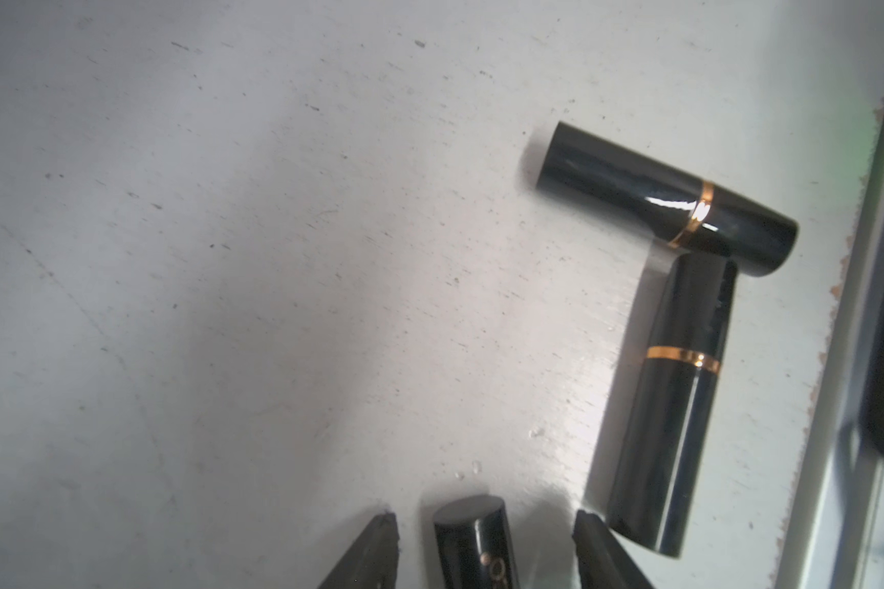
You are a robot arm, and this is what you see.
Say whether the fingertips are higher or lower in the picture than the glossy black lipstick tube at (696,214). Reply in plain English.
In the picture, the fingertips appear lower than the glossy black lipstick tube at (696,214).
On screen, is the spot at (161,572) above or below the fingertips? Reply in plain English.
The spot at (161,572) appears below the fingertips in the 2D image.
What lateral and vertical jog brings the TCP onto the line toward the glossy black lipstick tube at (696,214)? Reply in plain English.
0.068 m to the right and 0.069 m up should do it.
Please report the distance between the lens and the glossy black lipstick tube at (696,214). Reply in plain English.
The glossy black lipstick tube at (696,214) sits about 0.104 m away.
